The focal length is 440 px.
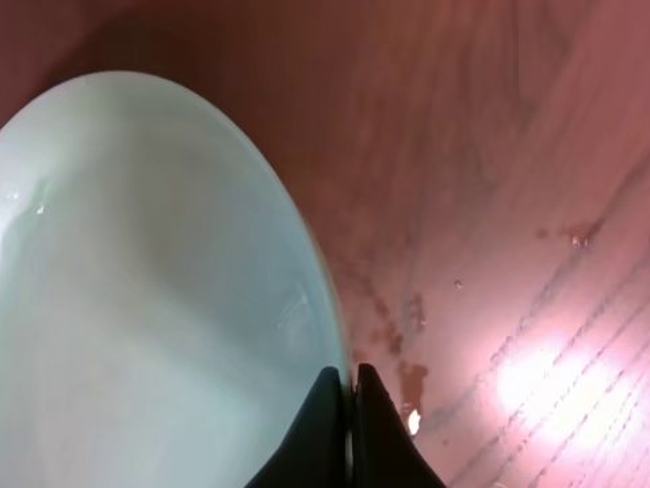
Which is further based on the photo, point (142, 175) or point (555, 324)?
point (555, 324)

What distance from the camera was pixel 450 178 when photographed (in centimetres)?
17.6

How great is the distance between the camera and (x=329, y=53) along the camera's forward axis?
173 mm

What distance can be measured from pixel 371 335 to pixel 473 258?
0.054 m

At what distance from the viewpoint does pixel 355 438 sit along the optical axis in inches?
2.81

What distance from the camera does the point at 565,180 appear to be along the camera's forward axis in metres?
0.172

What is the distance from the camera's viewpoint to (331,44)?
17.2cm

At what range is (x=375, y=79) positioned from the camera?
0.567ft

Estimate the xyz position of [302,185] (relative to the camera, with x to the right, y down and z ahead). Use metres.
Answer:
(-0.009, -0.024, 0.181)

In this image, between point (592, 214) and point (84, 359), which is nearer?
point (84, 359)

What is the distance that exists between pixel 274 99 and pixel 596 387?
18.3 centimetres

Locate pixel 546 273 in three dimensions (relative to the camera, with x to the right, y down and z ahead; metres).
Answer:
(0.092, 0.012, 0.179)

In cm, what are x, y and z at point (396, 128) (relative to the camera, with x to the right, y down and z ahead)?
(2.9, -4.6, 17.5)

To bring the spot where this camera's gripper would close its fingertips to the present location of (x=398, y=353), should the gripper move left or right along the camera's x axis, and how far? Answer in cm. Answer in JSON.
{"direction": "right", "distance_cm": 2.9}

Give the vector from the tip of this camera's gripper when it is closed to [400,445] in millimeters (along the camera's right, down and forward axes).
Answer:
(8, -3, -26)

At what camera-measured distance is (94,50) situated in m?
0.182

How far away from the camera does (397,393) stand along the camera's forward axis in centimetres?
19.3

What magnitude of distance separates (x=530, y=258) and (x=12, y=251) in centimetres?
18.6

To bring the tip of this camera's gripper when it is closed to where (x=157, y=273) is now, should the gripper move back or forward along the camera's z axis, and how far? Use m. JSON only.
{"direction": "forward", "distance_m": 0.031}

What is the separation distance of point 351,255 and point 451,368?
0.066 m

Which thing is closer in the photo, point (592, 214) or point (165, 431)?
point (165, 431)

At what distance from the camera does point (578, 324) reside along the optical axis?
0.594 ft

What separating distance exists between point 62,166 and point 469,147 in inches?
5.62

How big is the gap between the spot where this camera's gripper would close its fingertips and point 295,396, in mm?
15

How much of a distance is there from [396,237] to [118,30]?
0.463 ft
